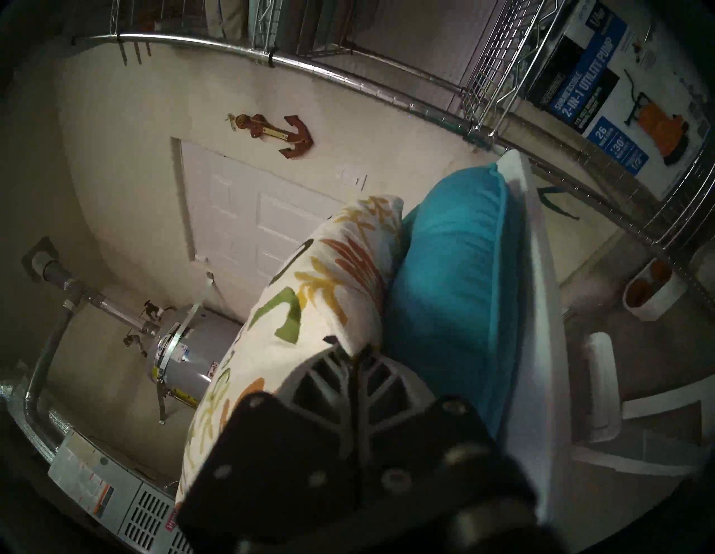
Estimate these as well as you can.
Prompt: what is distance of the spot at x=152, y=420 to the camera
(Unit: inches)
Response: 68.9 inches

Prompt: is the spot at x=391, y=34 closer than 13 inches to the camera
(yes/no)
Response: no

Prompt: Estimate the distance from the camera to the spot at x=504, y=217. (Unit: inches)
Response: 8.0 inches

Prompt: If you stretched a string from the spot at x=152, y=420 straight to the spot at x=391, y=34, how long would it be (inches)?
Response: 104.2 inches

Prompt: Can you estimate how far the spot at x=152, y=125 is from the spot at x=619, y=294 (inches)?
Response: 84.2 inches

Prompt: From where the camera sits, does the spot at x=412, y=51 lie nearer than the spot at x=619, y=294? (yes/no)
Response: yes

